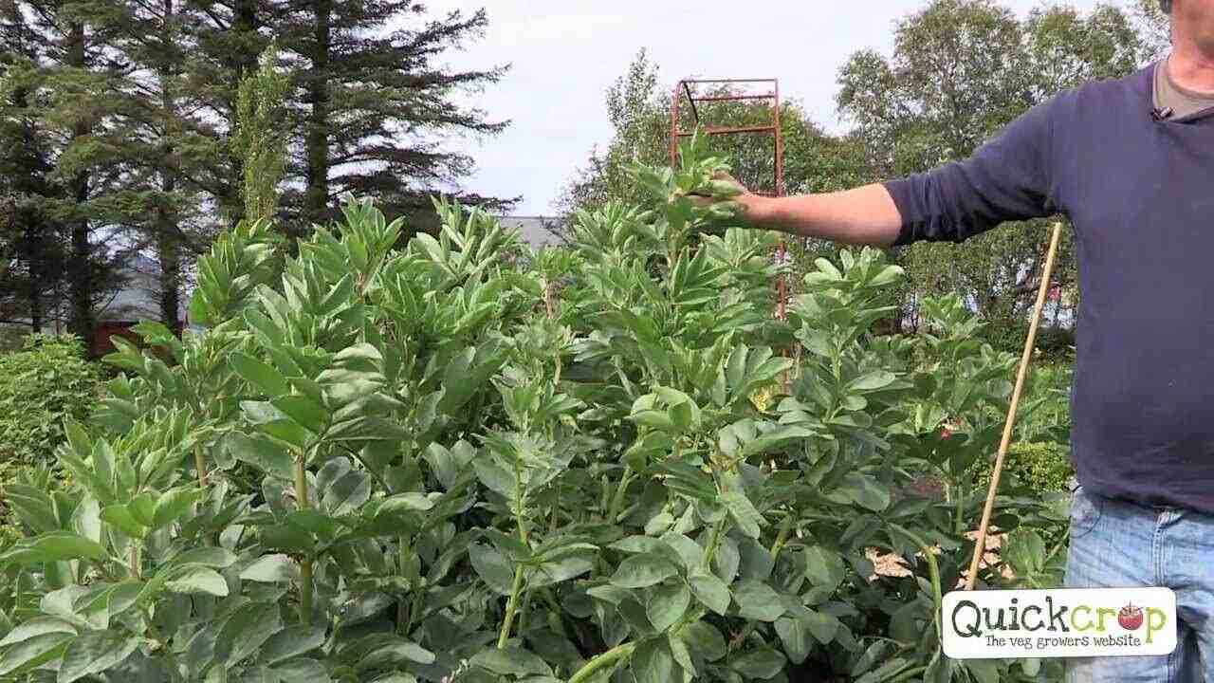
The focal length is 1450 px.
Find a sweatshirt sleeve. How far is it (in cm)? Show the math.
Position in the image: (981, 185)
Opposite edges: (895, 242), (1052, 146)
Size in pixels = √((1052 − 895)² + (242 − 146)²) = 184 px
True size ≈ 37.8 cm
Distance from the camera = focal length × true size ÷ size in pixels = 1450 × 37.8 ÷ 184 = 297.9 cm
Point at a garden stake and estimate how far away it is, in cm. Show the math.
Position in the image: (1013, 409)
Opposite edges: (969, 587), (1060, 223)
Size in pixels = √((1060 − 969)² + (587 − 223)²) = 375 px
True size ≈ 70.9 cm
Distance from the camera = focal length × true size ÷ size in pixels = 1450 × 70.9 ÷ 375 = 274.1 cm
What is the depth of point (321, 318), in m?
2.430
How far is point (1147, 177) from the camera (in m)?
2.673
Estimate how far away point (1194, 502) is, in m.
2.601
